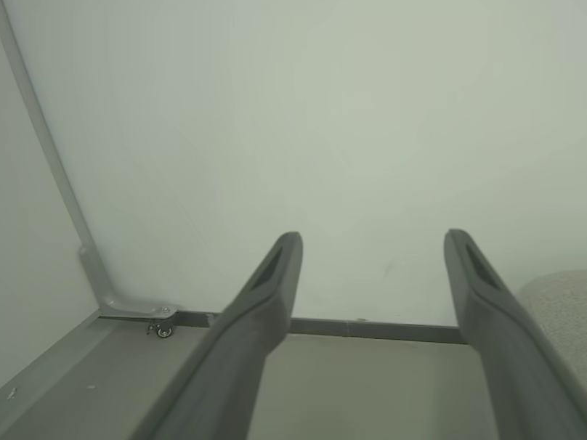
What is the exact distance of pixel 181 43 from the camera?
74.7 centimetres

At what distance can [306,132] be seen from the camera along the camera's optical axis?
716 millimetres

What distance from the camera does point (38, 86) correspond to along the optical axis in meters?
0.908

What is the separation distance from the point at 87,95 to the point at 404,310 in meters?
0.835

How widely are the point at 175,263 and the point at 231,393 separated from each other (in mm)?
948

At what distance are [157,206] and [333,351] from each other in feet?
1.775

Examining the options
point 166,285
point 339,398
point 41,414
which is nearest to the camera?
point 339,398

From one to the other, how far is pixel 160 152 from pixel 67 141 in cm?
24.8

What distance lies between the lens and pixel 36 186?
92.6cm

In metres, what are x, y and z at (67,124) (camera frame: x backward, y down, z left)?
(-0.921, -0.211, 0.500)

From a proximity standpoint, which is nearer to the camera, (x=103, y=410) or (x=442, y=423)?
(x=442, y=423)

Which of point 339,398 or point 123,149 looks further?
point 123,149

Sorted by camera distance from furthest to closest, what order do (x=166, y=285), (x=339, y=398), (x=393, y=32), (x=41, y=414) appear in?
1. (x=166, y=285)
2. (x=41, y=414)
3. (x=339, y=398)
4. (x=393, y=32)

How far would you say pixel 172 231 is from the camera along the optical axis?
93.2 centimetres

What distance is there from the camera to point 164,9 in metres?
0.734

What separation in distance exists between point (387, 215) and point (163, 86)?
516 mm

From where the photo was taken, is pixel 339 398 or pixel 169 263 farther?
pixel 169 263

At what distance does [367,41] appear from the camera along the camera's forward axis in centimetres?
61.6

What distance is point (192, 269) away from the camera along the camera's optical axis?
960mm

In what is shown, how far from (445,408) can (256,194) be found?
58.8 centimetres

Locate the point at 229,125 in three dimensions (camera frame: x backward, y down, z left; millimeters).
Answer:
(-772, -186, 120)

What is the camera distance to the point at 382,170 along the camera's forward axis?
0.686 metres

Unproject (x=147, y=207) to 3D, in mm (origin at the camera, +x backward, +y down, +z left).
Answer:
(-929, -27, 337)
